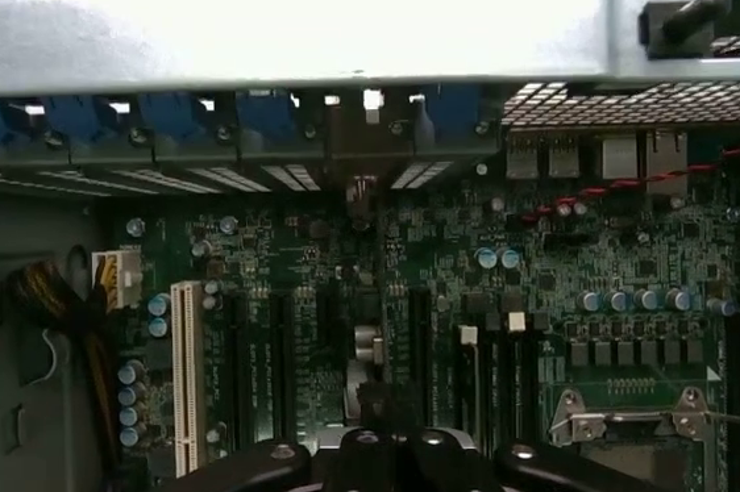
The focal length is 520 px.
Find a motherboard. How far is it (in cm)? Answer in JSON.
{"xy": [539, 309], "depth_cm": 23.3}
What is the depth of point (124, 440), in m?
0.22
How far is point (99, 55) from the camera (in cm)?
8.2
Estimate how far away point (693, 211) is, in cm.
23.4
